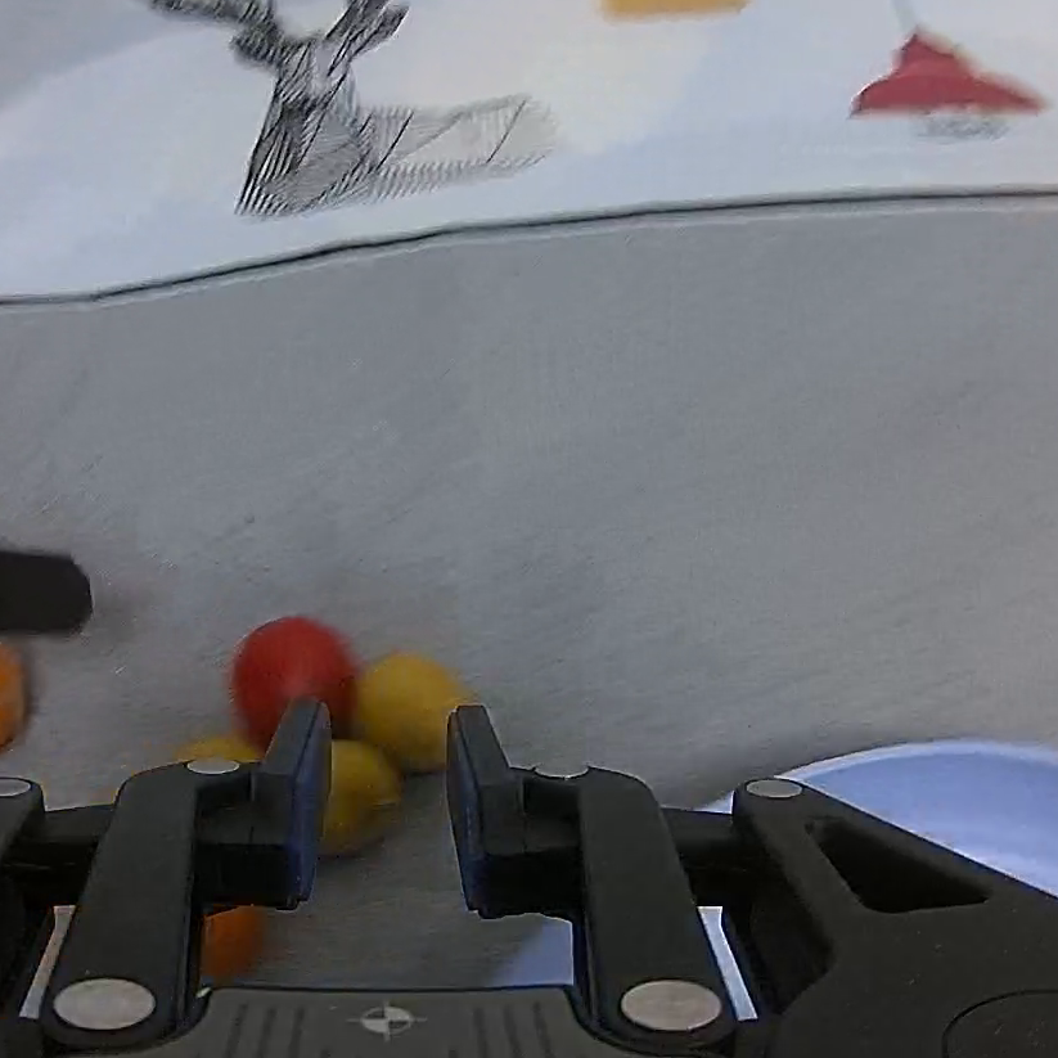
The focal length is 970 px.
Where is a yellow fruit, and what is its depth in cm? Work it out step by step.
Pixel: (409, 697)
Endpoints: (387, 754), (427, 658)
Size in pixels = sqrt((427 - 387)^2 + (754 - 658)^2) = 104 px
Real size: about 2.4 cm
Depth = focal length * real size / size in pixels = 970 * 2.4 / 104 = 22.4 cm
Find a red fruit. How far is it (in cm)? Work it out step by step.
Pixel: (287, 662)
Endpoints: (232, 690), (355, 669)
Size in pixels = sqrt((355 - 232)^2 + (690 - 669)^2) = 125 px
Real size: about 3.0 cm
Depth = focal length * real size / size in pixels = 970 * 3.0 / 125 = 23.3 cm
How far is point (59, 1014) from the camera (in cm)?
5.5
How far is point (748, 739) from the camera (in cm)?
20.3
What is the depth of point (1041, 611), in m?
0.194
